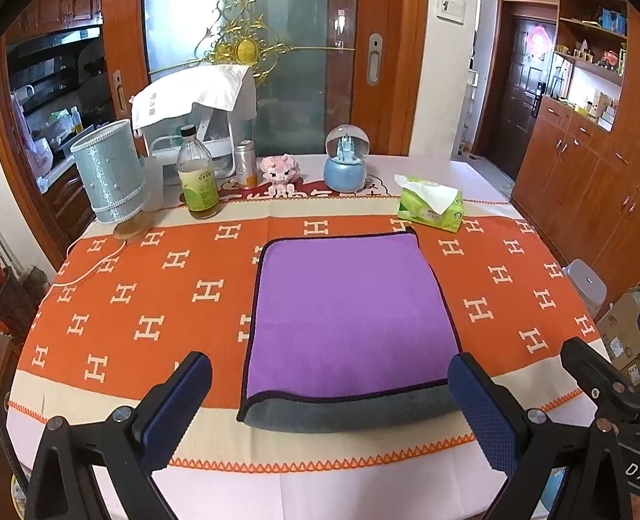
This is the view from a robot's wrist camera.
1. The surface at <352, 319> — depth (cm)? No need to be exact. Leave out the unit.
39
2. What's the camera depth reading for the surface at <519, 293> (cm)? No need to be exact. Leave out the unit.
43
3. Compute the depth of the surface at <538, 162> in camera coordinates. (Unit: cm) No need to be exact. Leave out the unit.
163
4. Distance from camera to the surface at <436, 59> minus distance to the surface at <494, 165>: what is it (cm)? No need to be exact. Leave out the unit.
-214
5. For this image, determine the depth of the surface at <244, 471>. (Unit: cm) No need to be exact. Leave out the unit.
24
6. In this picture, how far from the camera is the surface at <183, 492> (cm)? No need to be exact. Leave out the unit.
21
